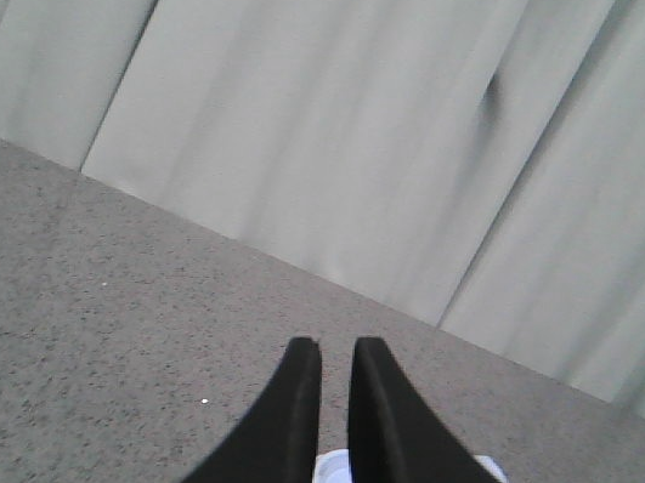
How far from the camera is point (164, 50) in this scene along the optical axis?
0.58 m

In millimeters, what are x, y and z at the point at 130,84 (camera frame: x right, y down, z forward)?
(-189, -156, 593)

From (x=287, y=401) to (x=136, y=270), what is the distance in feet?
1.46

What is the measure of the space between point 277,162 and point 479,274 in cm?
26.6

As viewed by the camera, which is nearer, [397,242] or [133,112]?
[133,112]

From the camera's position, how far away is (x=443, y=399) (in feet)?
1.84

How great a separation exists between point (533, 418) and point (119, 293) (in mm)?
422

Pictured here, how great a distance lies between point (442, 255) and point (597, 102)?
23.2 cm

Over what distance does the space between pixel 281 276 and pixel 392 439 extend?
55.5 cm

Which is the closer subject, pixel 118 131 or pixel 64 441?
pixel 64 441

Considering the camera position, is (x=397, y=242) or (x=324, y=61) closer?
(x=324, y=61)

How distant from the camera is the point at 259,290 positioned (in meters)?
0.58

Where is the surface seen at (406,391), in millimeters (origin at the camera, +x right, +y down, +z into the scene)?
(13, 23, 92)

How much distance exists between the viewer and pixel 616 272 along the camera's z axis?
72.4 centimetres

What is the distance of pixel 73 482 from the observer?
30.4cm

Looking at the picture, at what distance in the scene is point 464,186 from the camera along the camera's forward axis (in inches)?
26.11

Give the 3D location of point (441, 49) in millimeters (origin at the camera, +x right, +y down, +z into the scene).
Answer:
(122, -197, 601)

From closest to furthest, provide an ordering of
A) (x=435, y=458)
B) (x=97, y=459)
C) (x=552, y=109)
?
1. (x=435, y=458)
2. (x=97, y=459)
3. (x=552, y=109)

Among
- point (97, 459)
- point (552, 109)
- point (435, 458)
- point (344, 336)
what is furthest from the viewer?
point (552, 109)

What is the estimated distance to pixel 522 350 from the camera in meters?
0.75

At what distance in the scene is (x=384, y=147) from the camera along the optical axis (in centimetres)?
64.0

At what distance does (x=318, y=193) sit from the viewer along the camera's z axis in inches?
26.06

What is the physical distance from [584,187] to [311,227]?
1.010 feet
